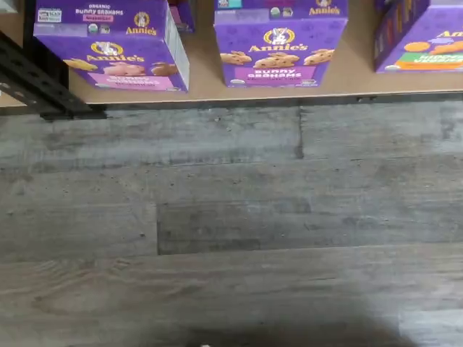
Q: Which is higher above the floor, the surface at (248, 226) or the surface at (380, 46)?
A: The surface at (380, 46).
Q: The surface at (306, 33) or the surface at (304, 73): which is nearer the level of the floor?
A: The surface at (304, 73).
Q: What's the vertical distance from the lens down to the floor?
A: 27.5 in.
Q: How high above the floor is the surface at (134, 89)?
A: 3.3 in.
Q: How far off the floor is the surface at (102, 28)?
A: 10.8 in.
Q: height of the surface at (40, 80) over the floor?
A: 7.1 in.
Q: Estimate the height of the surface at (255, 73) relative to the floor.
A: 5.3 in.
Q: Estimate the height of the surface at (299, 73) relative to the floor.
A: 5.2 in.
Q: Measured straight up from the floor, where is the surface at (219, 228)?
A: 0.0 in.
